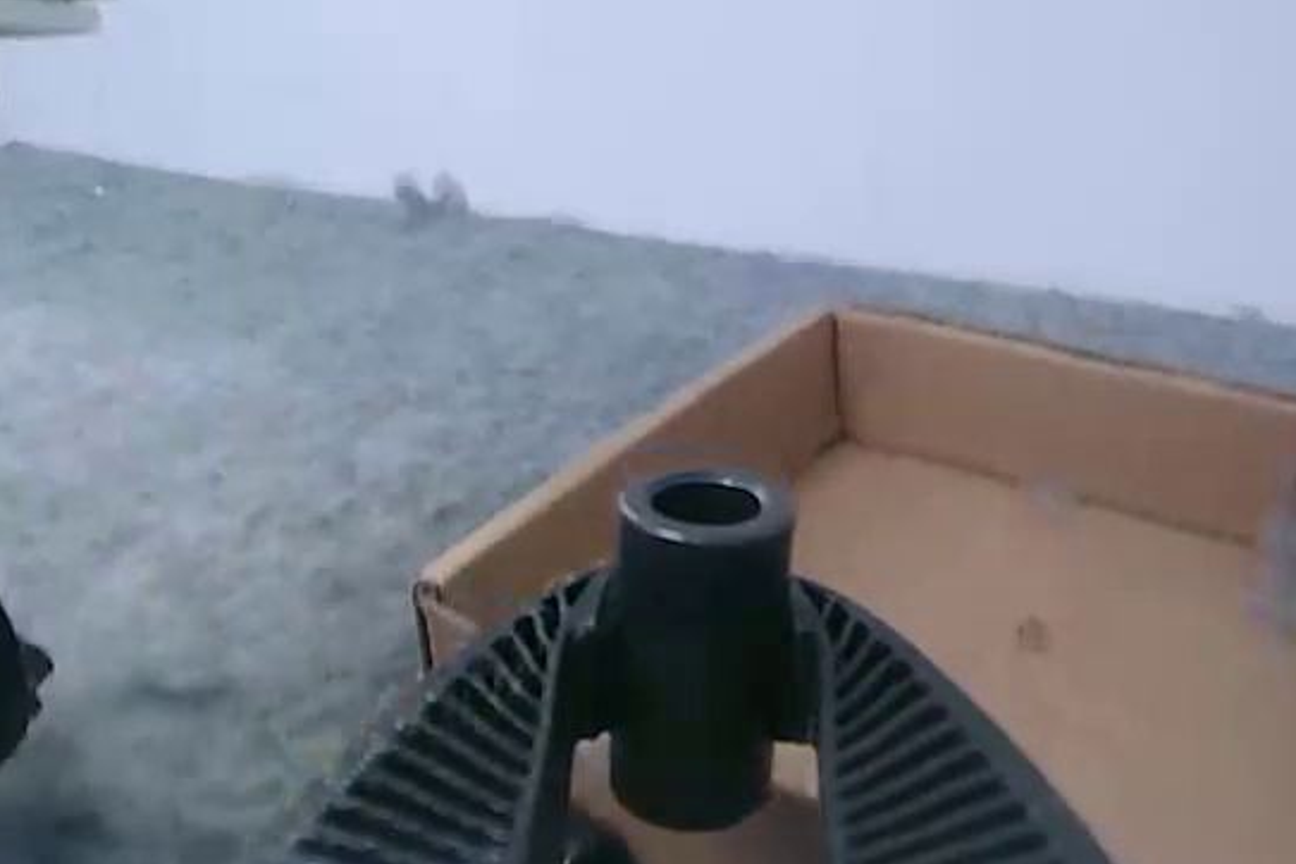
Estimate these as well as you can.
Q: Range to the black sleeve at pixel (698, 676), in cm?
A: 10.9 cm
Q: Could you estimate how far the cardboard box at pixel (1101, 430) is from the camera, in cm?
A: 27.0 cm
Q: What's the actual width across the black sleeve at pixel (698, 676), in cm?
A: 2.1 cm
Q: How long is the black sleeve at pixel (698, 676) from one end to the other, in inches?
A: 1.5 in
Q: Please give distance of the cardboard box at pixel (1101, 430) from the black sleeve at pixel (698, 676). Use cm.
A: 18.6 cm
